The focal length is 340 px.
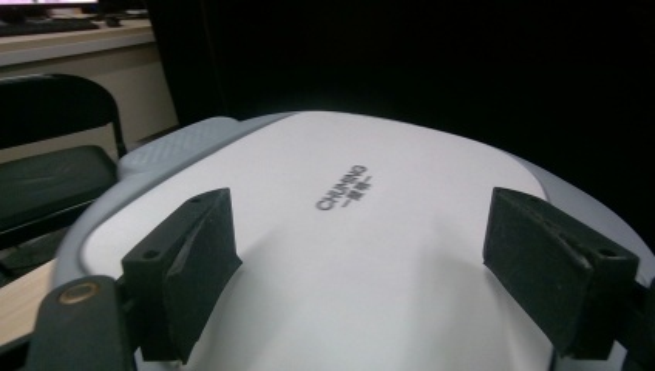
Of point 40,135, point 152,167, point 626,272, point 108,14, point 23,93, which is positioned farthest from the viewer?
point 108,14

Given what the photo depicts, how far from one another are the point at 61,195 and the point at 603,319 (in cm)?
121.6

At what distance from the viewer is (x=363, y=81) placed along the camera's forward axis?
1.237 meters

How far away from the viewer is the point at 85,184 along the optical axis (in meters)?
1.013

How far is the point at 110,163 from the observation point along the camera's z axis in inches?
45.29

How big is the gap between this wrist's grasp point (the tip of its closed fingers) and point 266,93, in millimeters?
1514

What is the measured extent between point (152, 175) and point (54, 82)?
34.50 inches

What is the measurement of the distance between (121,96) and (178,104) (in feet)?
1.124

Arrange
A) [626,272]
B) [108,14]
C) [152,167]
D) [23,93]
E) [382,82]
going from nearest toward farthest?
1. [626,272]
2. [152,167]
3. [23,93]
4. [382,82]
5. [108,14]

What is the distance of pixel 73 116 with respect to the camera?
869 millimetres

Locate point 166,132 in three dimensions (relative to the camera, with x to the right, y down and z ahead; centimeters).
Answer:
(-91.1, -30.2, 188.1)

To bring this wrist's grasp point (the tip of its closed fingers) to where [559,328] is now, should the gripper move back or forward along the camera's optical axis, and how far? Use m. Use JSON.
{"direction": "back", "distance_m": 0.043}

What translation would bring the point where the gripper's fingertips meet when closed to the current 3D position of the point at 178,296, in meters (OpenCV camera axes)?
(-0.040, 0.015, -0.046)

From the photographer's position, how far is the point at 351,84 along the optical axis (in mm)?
1272

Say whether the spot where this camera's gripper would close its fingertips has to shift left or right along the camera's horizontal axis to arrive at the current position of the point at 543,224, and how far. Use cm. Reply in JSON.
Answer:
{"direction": "right", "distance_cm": 4.0}

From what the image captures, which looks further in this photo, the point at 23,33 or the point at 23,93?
the point at 23,33

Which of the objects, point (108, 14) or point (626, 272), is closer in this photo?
point (626, 272)

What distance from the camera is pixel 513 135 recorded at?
3.345 ft

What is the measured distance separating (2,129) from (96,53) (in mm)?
812

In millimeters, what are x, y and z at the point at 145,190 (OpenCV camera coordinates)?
(-76, 2, 139)

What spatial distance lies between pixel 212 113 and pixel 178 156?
157.0cm

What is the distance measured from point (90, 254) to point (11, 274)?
5.473 ft

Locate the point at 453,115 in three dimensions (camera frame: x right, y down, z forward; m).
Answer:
(0.414, -0.233, 1.103)

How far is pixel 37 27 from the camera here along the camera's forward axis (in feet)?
4.454

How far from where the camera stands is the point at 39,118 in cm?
81.3

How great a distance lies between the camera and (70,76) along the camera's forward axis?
2.608 ft

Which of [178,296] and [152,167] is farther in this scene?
[152,167]
